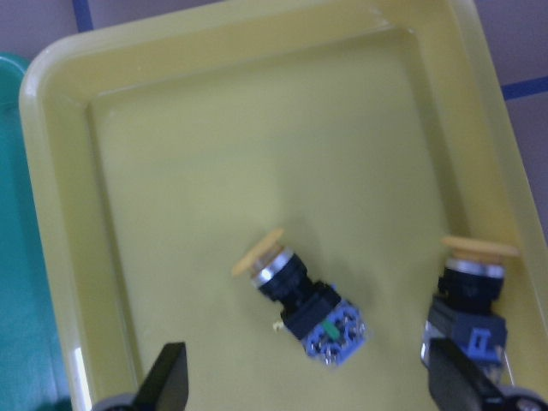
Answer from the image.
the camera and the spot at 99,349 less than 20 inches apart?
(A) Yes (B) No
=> (A) Yes
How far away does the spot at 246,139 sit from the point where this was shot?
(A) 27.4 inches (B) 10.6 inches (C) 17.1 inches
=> (B) 10.6 inches
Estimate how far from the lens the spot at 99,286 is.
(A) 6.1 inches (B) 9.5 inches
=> (B) 9.5 inches
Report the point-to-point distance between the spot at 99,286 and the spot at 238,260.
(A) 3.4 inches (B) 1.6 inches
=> (A) 3.4 inches
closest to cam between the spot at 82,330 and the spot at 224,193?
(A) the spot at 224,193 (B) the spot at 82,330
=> (B) the spot at 82,330
